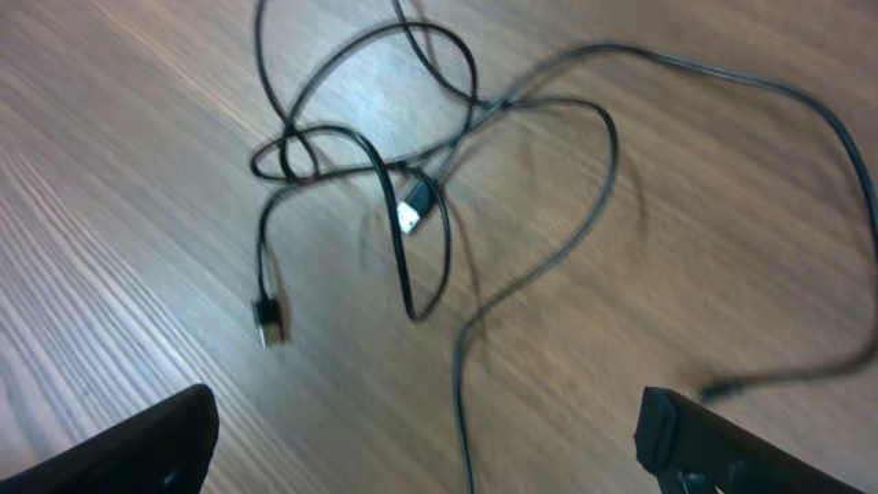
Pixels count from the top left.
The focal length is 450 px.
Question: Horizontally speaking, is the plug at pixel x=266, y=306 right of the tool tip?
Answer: no

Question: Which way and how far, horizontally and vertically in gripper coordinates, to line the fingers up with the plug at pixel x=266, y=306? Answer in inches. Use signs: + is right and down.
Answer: -4.0, 2.9

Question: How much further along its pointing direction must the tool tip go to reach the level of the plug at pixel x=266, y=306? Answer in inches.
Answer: 6.1

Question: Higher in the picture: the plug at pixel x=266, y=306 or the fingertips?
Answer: the plug at pixel x=266, y=306

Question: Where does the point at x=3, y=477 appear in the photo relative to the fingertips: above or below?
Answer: below

